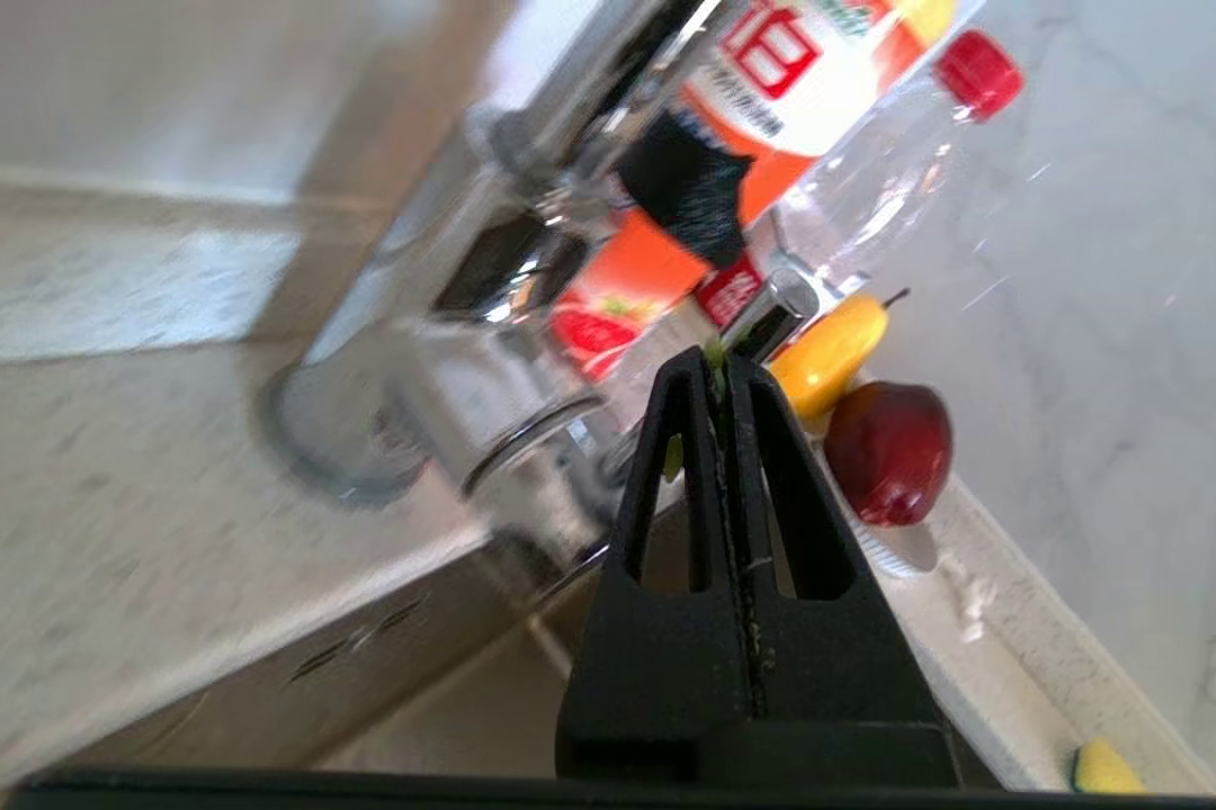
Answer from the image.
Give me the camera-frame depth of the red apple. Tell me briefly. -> Its depth is about 43.3cm.
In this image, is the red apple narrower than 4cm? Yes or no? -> No
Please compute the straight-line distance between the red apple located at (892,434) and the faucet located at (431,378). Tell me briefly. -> My estimate is 32.8cm.
